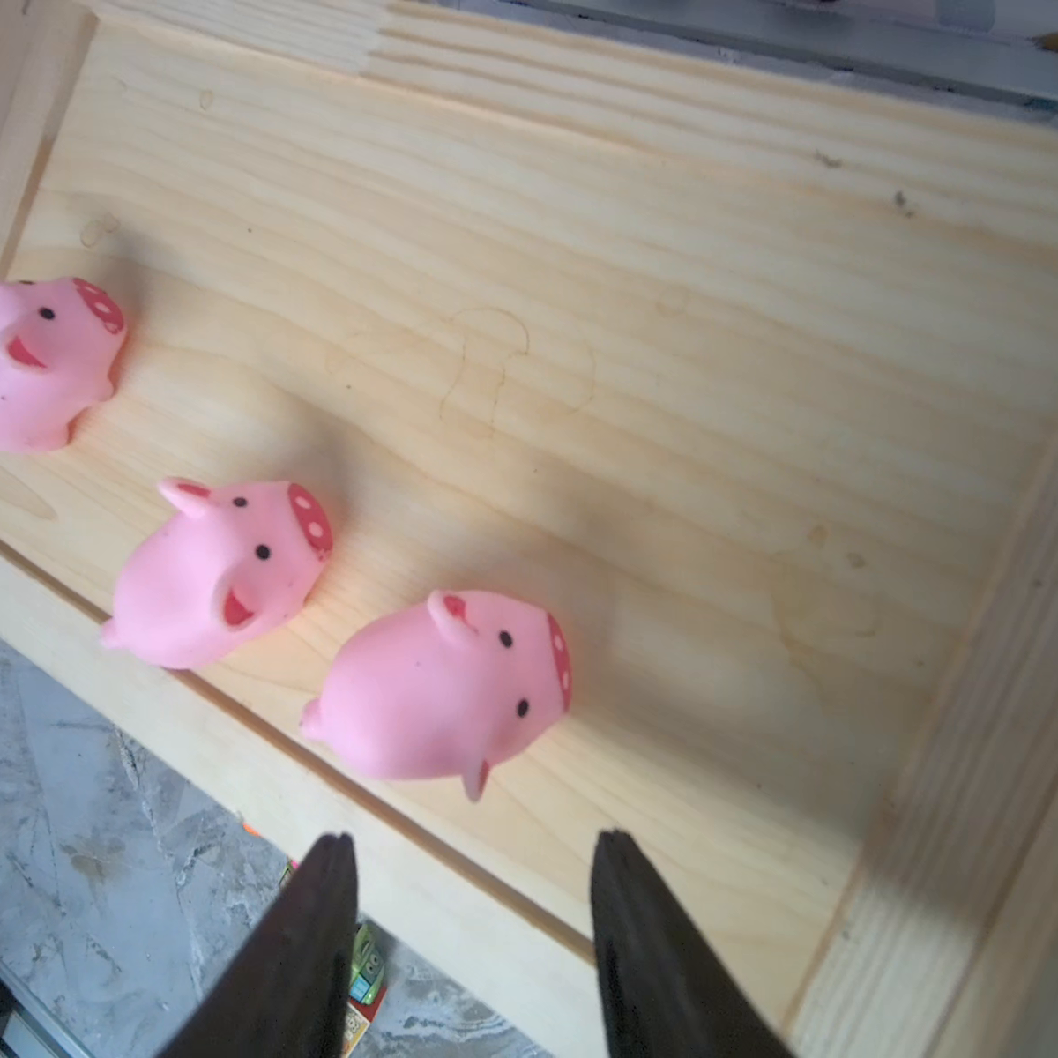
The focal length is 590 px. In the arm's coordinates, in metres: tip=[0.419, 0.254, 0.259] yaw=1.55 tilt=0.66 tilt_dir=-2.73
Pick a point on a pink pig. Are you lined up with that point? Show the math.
Pink pig: pixel (450, 677)
Going straight down, the gripper lands at: (521, 807)
Error right in the picture ~ -0.006 m
Error up in the picture ~ 0.027 m
Picture right, in the arm's axes = (cos(yaw), sin(yaw)) = (cos(1.55), sin(1.55)) = (0.021, 1.000)
Picture up, in the arm's axes = (-sin(yaw), cos(yaw)) = (-1.000, 0.021)
Move = error right * picture right + error up * picture up = -0.006 * (0.021, 1.000) + 0.027 * (-1.000, 0.021) = (-0.027, -0.005) m
New position = tip + move = (0.419, 0.254) + (-0.027, -0.005) = (0.392, 0.249) m
Distance to move = sqrt((-0.027)**2 + (-0.005)**2) = 0.027 m
Lined up (within 0.02 m)? 0.027 >= 0.02, so no
